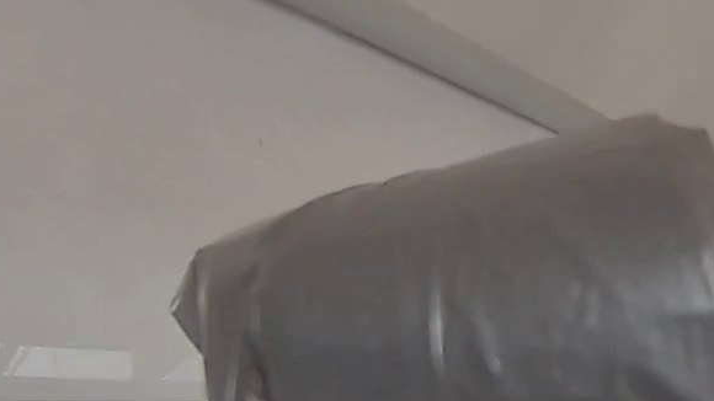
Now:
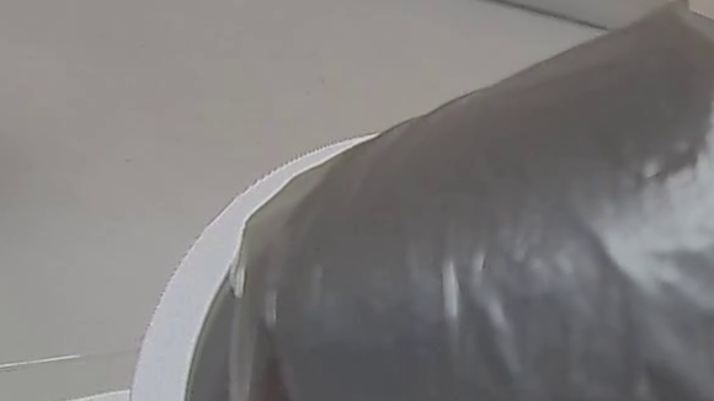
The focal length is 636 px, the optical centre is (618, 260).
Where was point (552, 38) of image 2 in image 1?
[508, 131]
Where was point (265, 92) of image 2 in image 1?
[206, 146]
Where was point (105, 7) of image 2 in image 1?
[70, 20]
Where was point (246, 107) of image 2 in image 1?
[185, 159]
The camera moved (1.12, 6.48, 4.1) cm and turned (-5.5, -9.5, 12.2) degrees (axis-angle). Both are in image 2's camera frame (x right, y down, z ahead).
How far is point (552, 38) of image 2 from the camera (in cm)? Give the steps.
In image 1: (508, 131)
Lens distortion: too large to triangulate
Depth ≈ 87.8 cm
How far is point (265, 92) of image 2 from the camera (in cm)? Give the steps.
In image 1: (206, 146)
Lens distortion: too large to triangulate
Depth ≈ 49.5 cm
